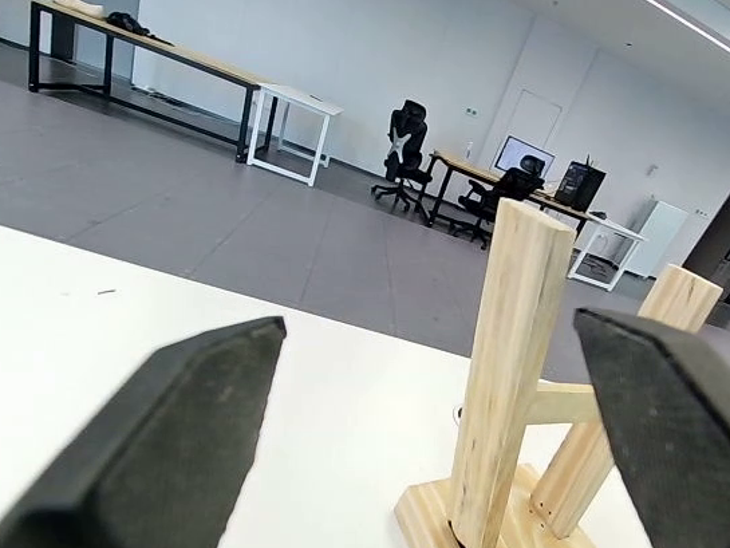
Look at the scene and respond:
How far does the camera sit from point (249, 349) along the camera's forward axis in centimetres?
8.3

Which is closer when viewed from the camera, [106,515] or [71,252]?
[106,515]

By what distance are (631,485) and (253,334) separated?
7.8cm

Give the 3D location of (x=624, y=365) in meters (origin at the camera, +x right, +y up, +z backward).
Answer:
(0.049, -0.017, -0.071)

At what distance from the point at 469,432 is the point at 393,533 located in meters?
0.12

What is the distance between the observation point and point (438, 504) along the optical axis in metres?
0.28

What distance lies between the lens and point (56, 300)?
415 millimetres

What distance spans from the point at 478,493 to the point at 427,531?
0.07 metres

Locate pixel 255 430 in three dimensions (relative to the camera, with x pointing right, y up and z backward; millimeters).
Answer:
(-23, -33, -87)

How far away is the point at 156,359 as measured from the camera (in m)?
0.07

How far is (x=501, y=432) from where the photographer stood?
19.7 cm

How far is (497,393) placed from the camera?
0.649 feet

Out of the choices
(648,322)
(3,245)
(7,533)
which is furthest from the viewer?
(3,245)

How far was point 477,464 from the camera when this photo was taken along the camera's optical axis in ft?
0.72

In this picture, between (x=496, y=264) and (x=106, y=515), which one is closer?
(x=106, y=515)

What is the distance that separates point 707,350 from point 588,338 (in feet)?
0.09

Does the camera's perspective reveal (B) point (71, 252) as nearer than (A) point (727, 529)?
No

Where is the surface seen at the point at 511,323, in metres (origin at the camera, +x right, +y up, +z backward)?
(0.069, -0.023, -0.185)

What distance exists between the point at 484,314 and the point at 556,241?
0.188 ft

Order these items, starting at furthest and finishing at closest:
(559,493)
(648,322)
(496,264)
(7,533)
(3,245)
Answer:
(3,245)
(559,493)
(496,264)
(648,322)
(7,533)

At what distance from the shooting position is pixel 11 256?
45.4 cm

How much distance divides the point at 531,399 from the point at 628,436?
13.3 centimetres

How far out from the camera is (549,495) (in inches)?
11.42
